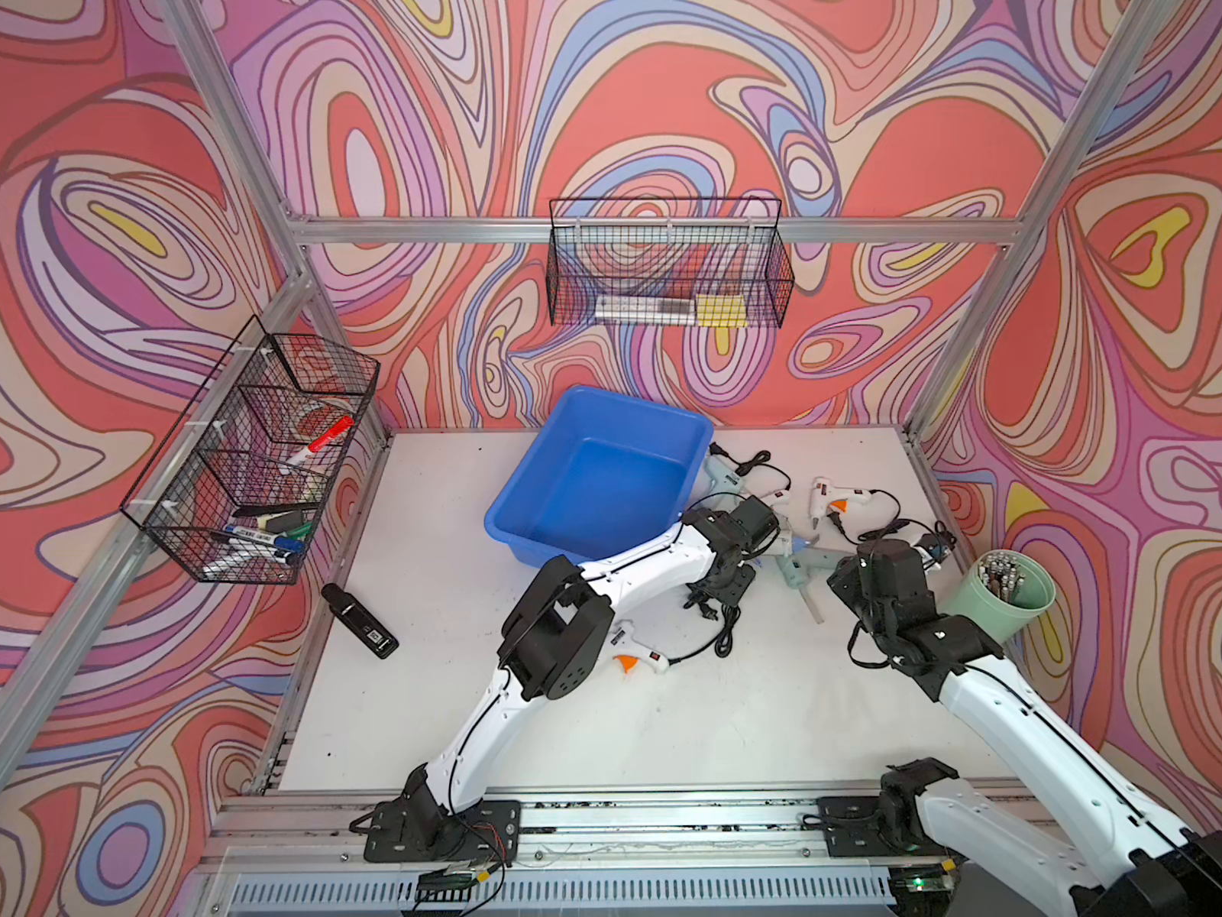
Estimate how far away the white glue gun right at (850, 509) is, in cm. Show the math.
Opposite edges: (809, 499), (890, 519)
Actual span ≈ 16.0 cm
Span in pixels = √((890 - 809)² + (519 - 499)²) = 83 px
Focal length ≈ 560 px
Distance = focal length × actual span / span in pixels = 560 × 16.0 / 83 = 108.0 cm
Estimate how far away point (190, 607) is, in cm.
72.9
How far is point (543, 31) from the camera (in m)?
0.745
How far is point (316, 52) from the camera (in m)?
0.744
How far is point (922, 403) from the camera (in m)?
1.215
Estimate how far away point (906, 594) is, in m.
0.610
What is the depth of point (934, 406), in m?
1.196
